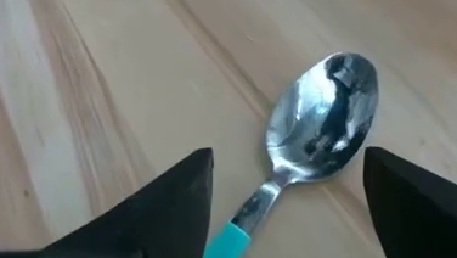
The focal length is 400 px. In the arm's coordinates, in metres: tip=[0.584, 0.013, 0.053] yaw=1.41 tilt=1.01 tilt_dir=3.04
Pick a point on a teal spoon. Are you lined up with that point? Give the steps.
Teal spoon: at (293, 164)
Spot straight below the gripper: (299, 223)
Error right in the image ≈ 0.000 m
Error up in the image ≈ 0.021 m
Image right, in the arm's axes = (cos(yaw), sin(yaw)) = (cos(1.41), sin(1.41)) = (0.160, 0.987)
Image up, in the arm's axes = (-sin(yaw), cos(yaw)) = (-0.987, 0.160)
Move = error right × image right + error up × image up = 0.000 × (0.160, 0.987) + 0.021 × (-0.987, 0.160) = (-0.021, 0.003) m
New position = tip + move = (0.584, 0.013) + (-0.021, 0.003) = (0.563, 0.016) m
Length of the move = √((-0.021)² + 0.003²) = 0.021 m
Lined up (within 0.02 m)? 0.021 ≥ 0.02, so no
